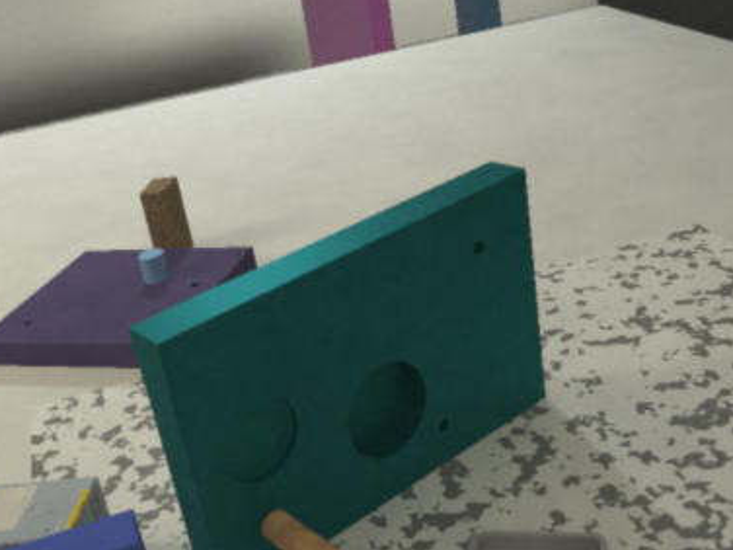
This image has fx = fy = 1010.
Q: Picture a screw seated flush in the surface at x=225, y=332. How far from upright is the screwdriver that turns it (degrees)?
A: 90 deg
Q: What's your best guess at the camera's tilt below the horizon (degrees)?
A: 24 deg
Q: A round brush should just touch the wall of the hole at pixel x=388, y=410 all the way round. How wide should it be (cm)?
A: 4.6 centimetres
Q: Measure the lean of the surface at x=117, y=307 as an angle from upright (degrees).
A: 90 deg
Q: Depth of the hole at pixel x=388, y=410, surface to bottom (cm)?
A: 1.3 centimetres
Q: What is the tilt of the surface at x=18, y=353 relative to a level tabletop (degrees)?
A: 89 deg
